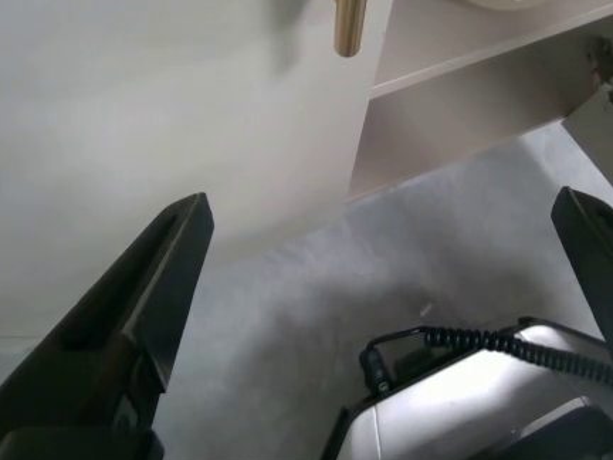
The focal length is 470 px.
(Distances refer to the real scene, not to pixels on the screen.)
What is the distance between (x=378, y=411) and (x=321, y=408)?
0.815 feet

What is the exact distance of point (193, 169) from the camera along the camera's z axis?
0.309 meters

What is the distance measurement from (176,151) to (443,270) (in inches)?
22.37

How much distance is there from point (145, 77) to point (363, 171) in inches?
20.63

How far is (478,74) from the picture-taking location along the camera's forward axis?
718 mm

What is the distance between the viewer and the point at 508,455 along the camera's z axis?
1.526 feet

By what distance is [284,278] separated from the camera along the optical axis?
2.419 ft

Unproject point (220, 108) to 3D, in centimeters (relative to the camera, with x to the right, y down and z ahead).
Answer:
(-4.5, -6.5, 25.2)

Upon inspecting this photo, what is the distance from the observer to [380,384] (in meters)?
0.496

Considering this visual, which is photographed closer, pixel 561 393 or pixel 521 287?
pixel 561 393

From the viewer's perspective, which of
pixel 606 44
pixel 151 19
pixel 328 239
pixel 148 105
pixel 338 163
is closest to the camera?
pixel 151 19

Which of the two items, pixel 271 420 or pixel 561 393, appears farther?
pixel 271 420

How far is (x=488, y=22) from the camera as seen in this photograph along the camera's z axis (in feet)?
1.253

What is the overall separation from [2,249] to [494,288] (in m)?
0.665

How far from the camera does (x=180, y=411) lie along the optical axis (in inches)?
27.19

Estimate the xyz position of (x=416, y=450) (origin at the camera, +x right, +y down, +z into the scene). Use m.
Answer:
(0.113, 0.226, 0.465)

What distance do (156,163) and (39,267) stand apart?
15.1cm

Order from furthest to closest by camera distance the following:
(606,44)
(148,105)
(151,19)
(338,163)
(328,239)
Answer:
(328,239), (606,44), (338,163), (148,105), (151,19)

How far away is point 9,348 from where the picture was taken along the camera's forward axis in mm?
549

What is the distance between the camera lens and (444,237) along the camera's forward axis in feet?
2.491

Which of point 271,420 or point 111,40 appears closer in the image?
point 111,40

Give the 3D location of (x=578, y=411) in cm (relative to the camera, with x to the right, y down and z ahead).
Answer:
(29.1, 19.4, 46.9)

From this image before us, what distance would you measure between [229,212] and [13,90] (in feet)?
0.816
